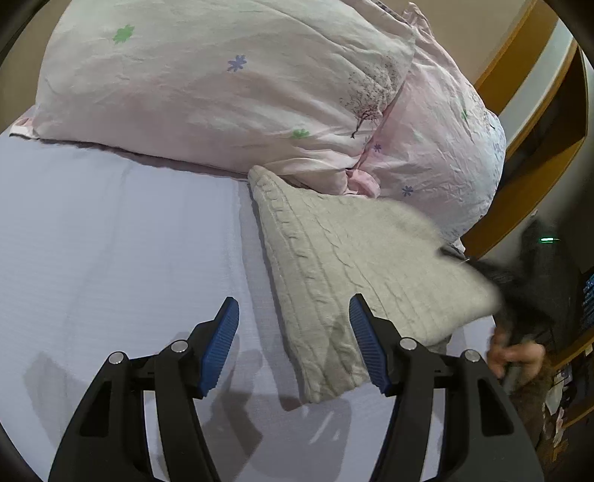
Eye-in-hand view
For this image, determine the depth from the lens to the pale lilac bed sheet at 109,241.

14.4 centimeters

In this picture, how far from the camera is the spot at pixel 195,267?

17.7 centimeters

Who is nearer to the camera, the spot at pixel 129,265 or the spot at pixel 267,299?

The spot at pixel 129,265

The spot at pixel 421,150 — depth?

33.0 centimeters

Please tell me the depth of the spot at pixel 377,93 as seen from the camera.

25.9 centimeters

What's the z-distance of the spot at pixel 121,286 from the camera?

13.3 centimeters

